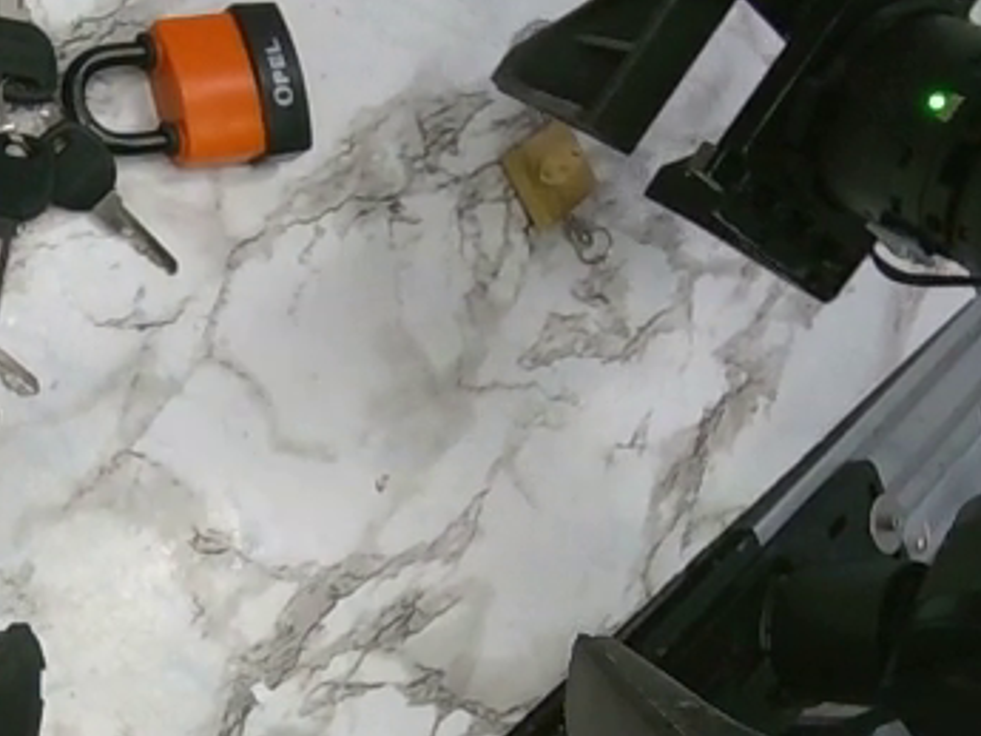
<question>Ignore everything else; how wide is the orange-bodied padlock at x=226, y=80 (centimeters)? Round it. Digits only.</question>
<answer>4</answer>
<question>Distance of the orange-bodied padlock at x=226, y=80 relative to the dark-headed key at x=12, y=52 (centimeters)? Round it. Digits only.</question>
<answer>6</answer>
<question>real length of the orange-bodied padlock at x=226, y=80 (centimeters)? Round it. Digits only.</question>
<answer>7</answer>
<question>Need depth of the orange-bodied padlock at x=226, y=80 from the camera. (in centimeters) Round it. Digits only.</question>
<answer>33</answer>
